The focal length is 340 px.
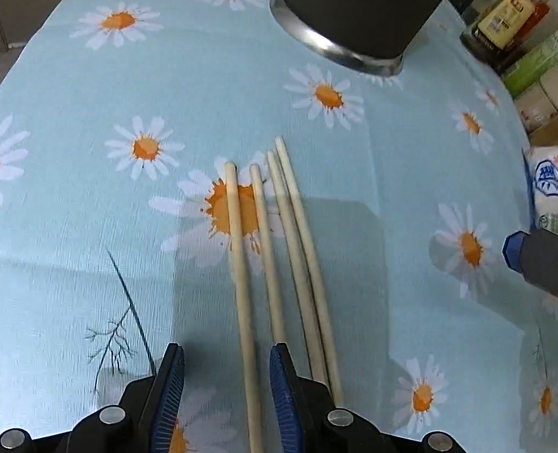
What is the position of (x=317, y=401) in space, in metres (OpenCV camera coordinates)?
(0.012, 0.049, 0.086)

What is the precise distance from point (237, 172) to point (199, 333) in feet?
0.251

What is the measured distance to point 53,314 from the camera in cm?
10.8

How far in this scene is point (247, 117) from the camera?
6.86 inches

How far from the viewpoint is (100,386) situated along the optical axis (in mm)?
104

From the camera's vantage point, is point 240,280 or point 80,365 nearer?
point 80,365

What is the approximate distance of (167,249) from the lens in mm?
134

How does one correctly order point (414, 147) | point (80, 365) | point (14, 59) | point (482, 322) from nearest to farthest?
point (80, 365)
point (482, 322)
point (414, 147)
point (14, 59)

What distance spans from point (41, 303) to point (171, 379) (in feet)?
0.221

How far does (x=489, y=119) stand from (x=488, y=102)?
0.036 m

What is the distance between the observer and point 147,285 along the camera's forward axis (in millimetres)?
126

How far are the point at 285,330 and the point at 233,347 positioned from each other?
0.076ft

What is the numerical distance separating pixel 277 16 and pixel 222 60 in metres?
0.078

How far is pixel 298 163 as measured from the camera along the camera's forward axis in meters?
0.173

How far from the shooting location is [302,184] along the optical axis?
0.552 feet

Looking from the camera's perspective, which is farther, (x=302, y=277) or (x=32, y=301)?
(x=302, y=277)

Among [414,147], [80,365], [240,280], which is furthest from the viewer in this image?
[414,147]

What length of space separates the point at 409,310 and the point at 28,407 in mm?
184

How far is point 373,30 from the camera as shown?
7.96 inches

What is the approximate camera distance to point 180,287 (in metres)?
0.130

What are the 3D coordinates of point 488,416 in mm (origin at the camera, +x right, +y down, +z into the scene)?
(140, 112, 159)

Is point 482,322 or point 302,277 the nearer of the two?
point 302,277

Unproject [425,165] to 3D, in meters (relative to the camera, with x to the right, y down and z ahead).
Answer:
(0.099, -0.043, 0.209)
